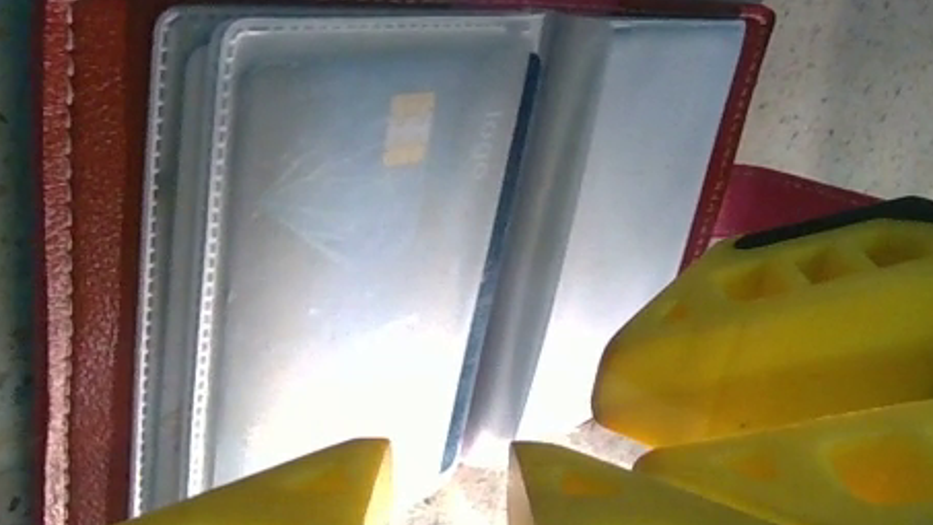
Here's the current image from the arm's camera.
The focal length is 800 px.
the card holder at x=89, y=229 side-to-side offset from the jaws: Left: 4.2 cm.
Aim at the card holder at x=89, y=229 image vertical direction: Up.
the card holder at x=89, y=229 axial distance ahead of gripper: 1.2 cm.
